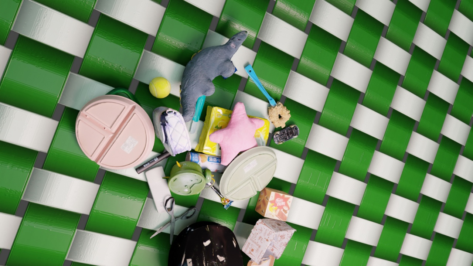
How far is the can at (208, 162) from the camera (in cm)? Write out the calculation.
Opposite edges: (185, 159), (226, 166)
Physical span parallel to the image plane ≈ 13.8 cm
Span in the image = √((226 - 185)² + (166 - 159)²) = 42 px
Focal length ≈ 340 px
Distance = focal length · physical span / span in the image = 340 · 13.8 / 42 = 111.7 cm
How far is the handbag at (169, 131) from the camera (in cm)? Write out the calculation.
Opposite edges: (161, 106), (179, 153)
Physical span parallel to the image plane ≈ 14.8 cm
Span in the image = √((179 - 161)² + (153 - 106)²) = 50 px
Distance = focal length · physical span / span in the image = 340 · 14.8 / 50 = 100.6 cm
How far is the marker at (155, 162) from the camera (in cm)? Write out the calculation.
Opposite edges: (136, 171), (169, 152)
Physical span parallel to the image plane ≈ 12.0 cm
Span in the image = √((169 - 136)² + (171 - 152)²) = 38 px
Distance = focal length · physical span / span in the image = 340 · 12.0 / 38 = 107.4 cm
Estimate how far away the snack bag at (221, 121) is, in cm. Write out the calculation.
Opposite edges: (202, 126), (266, 142)
Physical span parallel to the image plane ≈ 22.3 cm
Span in the image = √((266 - 202)² + (142 - 126)²) = 66 px
Distance = focal length · physical span / span in the image = 340 · 22.3 / 66 = 114.9 cm
